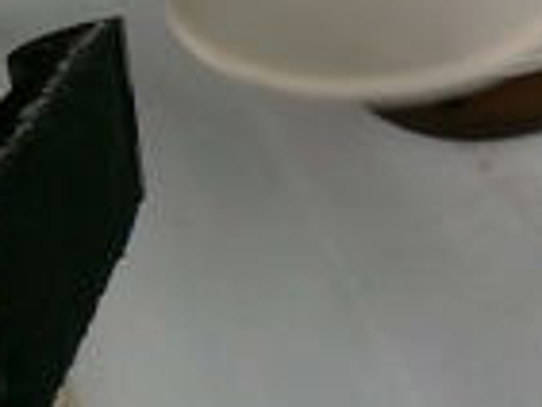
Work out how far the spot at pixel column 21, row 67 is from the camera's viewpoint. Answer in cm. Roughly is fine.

Roughly 10 cm.

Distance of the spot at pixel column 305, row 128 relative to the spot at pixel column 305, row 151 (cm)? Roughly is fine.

Roughly 1 cm in a straight line.

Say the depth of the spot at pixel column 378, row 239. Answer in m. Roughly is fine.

Depth: 0.26 m.

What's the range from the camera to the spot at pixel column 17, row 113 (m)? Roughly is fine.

It's 0.09 m away.

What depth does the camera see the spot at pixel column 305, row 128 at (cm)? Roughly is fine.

30 cm, roughly.

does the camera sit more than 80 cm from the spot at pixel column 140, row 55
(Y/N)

N.

